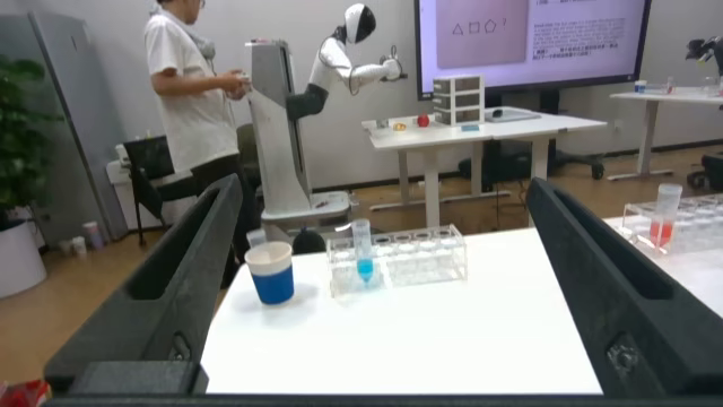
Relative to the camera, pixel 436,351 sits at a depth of 48.1 cm.
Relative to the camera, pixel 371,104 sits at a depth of 346.0 cm.
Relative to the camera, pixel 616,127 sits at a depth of 366.5 cm.
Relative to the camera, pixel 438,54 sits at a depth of 298.7 cm.
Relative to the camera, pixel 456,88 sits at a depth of 216.1 cm.
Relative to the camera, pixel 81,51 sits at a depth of 287.3 cm.
